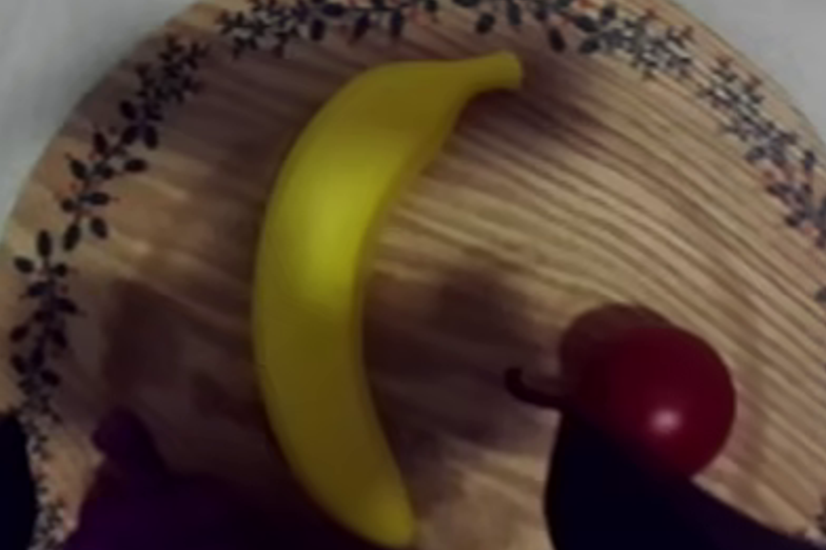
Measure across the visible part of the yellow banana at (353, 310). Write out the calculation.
True size ≈ 12.9 cm
Opposite edges: (311, 494), (412, 61)
Size in the image = √((412 - 311)² + (494 - 61)²) = 445 px
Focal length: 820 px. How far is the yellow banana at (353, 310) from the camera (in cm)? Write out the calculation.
Distance = focal length × true size / size in the image = 820 × 12.9 / 445 = 23.8 cm
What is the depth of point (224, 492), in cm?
24.3
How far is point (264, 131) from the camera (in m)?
0.252
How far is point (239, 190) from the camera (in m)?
0.254
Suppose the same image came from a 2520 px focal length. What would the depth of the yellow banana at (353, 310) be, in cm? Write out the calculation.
Distance = focal length × true size / size in the image = 2520 × 12.9 / 445 = 73.1 cm
